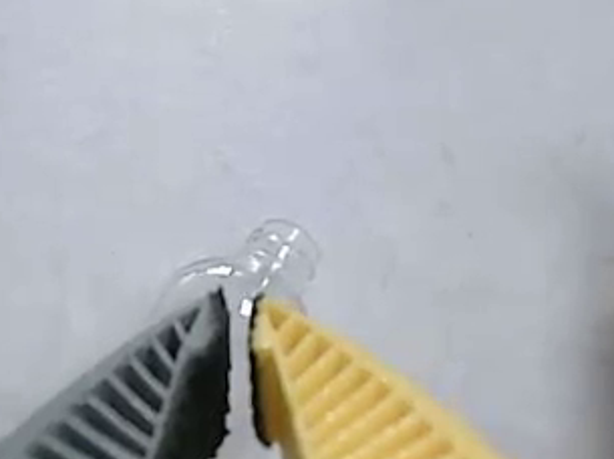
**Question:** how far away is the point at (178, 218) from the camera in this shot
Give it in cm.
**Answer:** 28.2 centimetres or so.

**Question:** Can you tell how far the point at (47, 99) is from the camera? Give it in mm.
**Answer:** Approximately 330 millimetres.

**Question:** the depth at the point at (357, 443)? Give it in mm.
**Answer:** Approximately 108 millimetres.

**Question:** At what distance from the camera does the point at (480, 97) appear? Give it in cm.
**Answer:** I'd say 29.7 centimetres.

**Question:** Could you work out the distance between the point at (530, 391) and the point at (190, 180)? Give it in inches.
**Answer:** Just about 4.9 inches.

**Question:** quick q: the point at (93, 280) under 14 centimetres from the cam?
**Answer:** No

